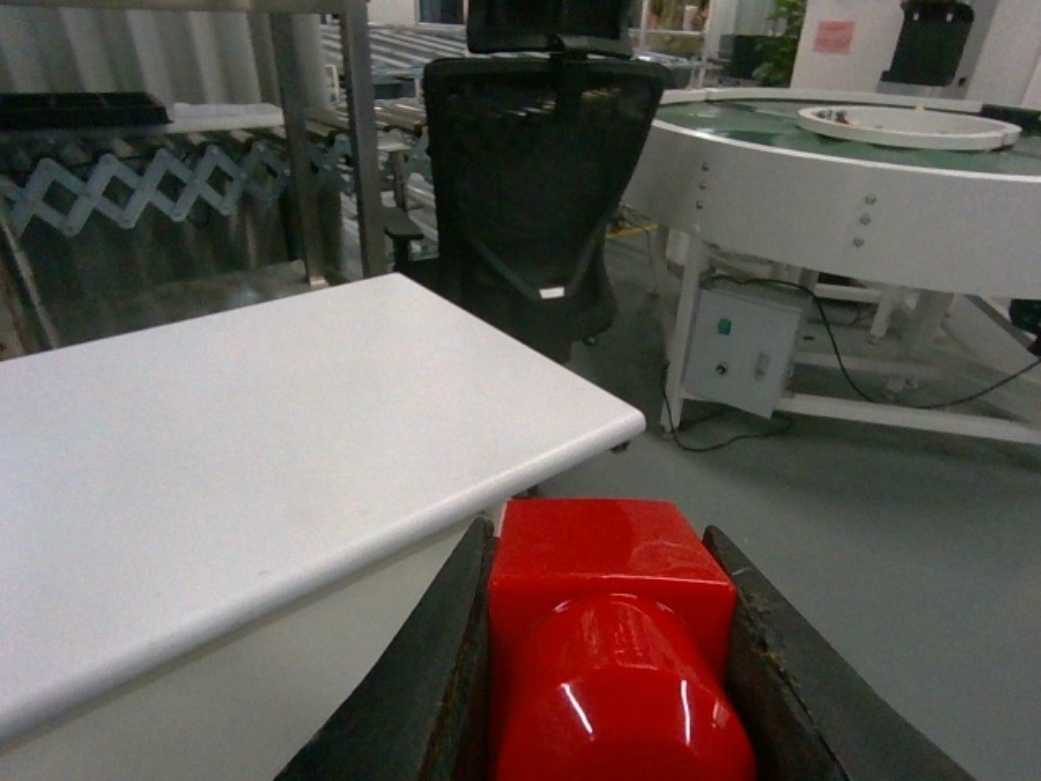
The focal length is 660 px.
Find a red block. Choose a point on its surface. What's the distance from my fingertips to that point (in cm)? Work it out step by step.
Where the fingertips would meet: at (588, 553), depth ≈ 10.1 cm
Red block: at (612, 641), depth ≈ 7.1 cm
Ahead = object depth - fingertip depth = 7.1 - 10.1 = -3.0 cm
Right of the fingertips ≈ 0.0 cm
Down from the fingertips ≈ 0.3 cm
Distance = sqrt(ahead^2 + right^2 + down^2) = sqrt((-3.0)^2 + 0.0^2 + 0.3^2) = 3.0 cm
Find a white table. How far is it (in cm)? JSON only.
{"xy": [244, 438], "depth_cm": 58.7}
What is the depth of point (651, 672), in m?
0.07
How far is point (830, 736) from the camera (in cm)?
6.3
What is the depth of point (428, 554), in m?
0.55
